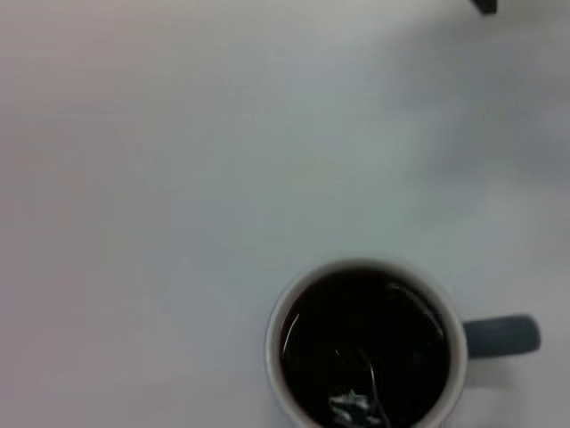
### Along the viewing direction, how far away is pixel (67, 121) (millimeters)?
~372 millimeters.

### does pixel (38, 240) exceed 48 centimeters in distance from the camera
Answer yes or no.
No.

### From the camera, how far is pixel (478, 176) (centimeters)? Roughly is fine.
~32 centimeters.

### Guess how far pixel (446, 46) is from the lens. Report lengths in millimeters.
~342 millimeters.

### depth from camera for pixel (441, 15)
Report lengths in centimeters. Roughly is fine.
~35 centimeters.

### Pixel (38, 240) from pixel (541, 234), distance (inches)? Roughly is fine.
~12 inches.

